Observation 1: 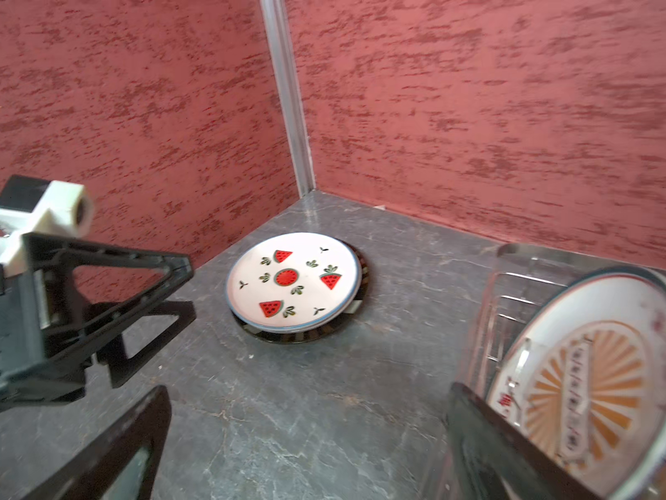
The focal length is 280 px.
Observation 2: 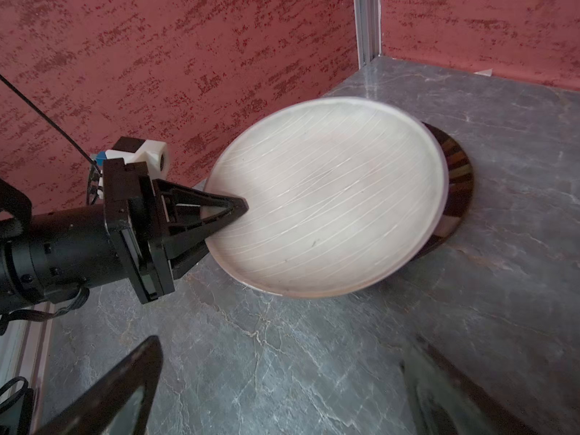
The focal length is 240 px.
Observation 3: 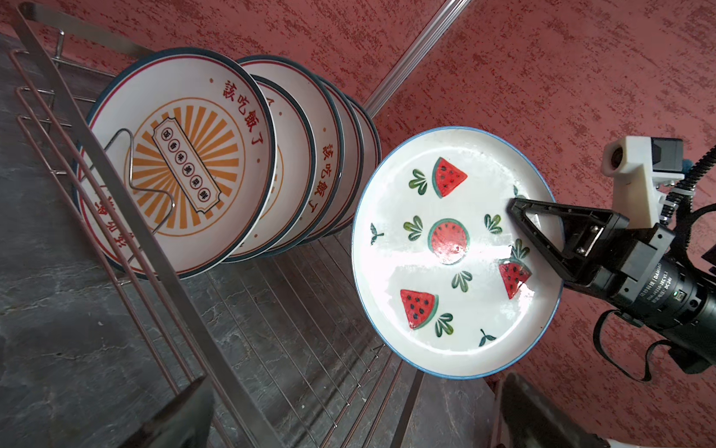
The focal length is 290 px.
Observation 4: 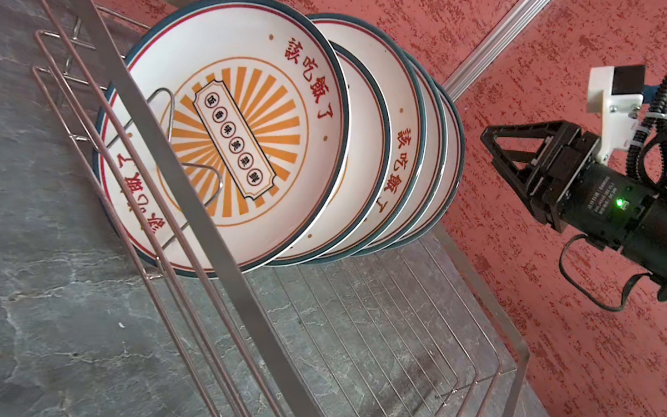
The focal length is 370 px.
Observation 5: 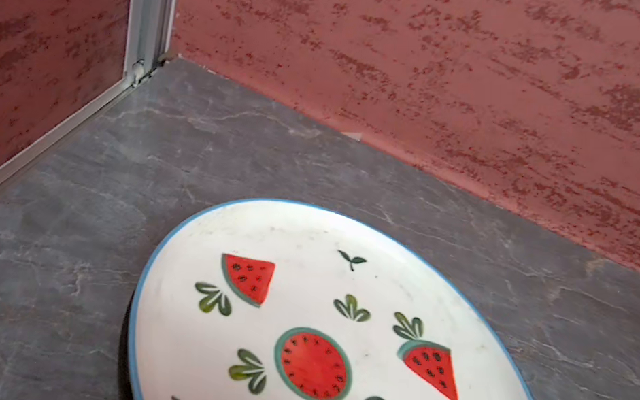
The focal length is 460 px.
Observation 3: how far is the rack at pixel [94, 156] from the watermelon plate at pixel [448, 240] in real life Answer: approx. 267 millimeters
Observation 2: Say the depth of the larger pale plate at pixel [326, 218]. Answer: approx. 201 millimeters
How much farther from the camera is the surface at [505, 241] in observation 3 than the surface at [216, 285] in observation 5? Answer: 47 millimeters
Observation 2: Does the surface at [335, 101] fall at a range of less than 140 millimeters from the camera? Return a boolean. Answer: false
